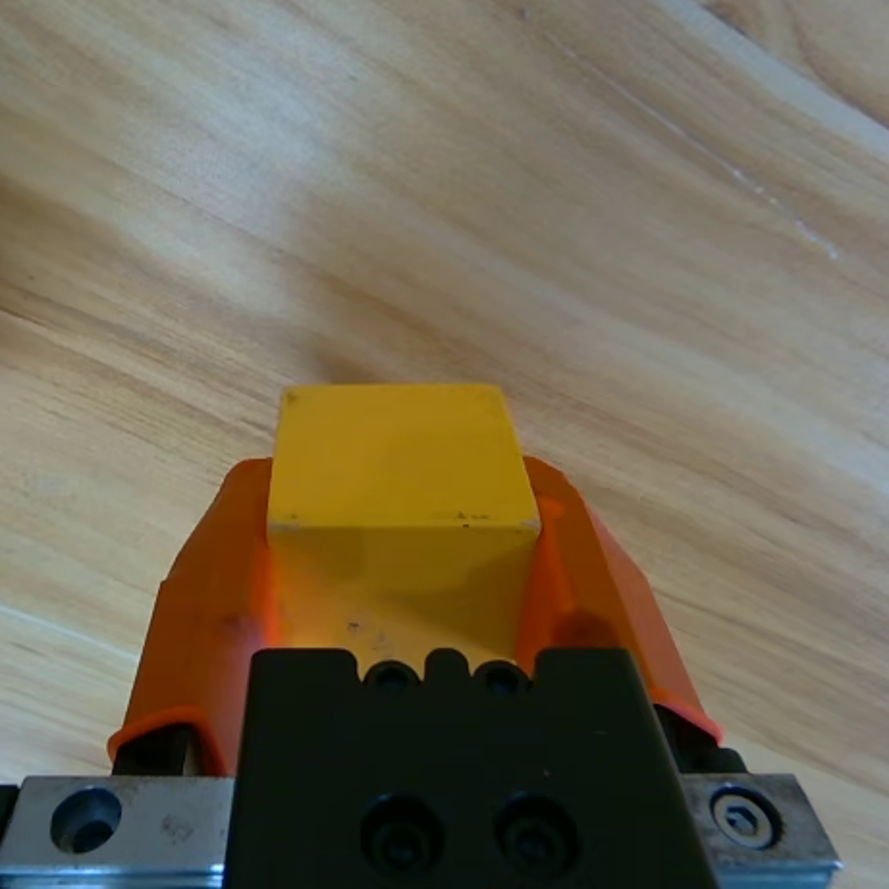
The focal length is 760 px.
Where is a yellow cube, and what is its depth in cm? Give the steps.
Location: (402, 517)
Endpoints: (269, 527), (538, 527)
Apparent size = 538 - 269 = 269 px
True size ≈ 4.2 cm
Distance = focal length · true size / apparent size = 760 · 4.2 / 269 = 11.9 cm
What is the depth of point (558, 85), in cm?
14.3
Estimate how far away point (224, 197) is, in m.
0.16
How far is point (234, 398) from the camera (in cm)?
18.3
